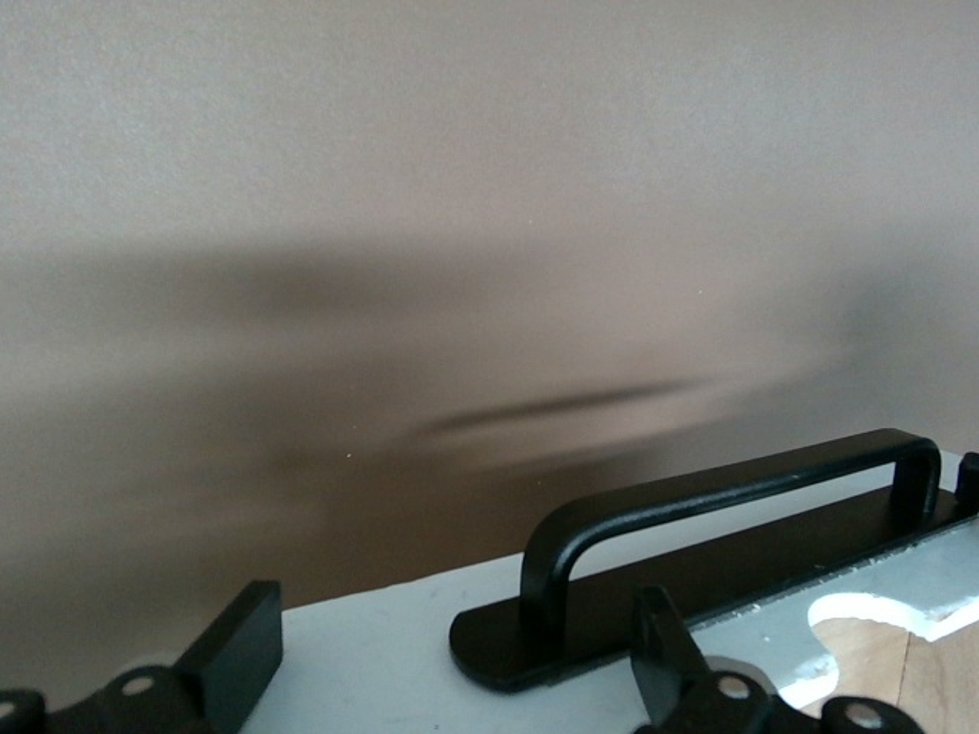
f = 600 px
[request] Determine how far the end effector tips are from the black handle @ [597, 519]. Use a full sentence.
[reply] The Euclidean distance from the gripper fingertips to the black handle @ [597, 519] is 45 mm.
